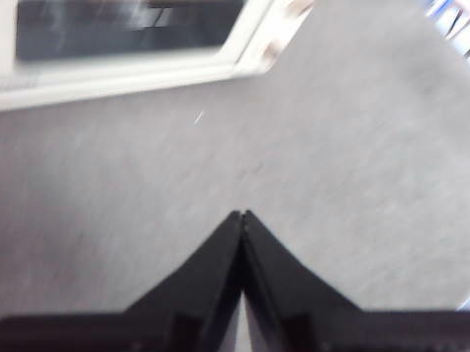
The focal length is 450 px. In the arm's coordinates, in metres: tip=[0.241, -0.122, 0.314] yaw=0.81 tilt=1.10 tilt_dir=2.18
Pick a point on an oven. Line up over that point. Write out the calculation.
Oven: at (115, 36)
Where the gripper would land: below the picture
Error right in the picture ~ -0.057 m
Error up in the picture ~ 0.294 m
Picture right, in the arm's axes = (cos(yaw), sin(yaw)) = (cos(0.81), sin(0.81)) = (0.689, 0.724)
Picture up, in the arm's axes = (-sin(yaw), cos(yaw)) = (-0.724, 0.689)
Move = error right * picture right + error up * picture up = -0.057 * (0.689, 0.724) + 0.294 * (-0.724, 0.689) = (-0.252, 0.161) m
New position = tip + move = (0.241, -0.122) + (-0.252, 0.161) = (-0.011, 0.039) m
Distance to move = sqrt((-0.252)**2 + 0.161**2) = 0.299 m
Already lined up (within 0.02 m)? 0.299 >= 0.02, so no
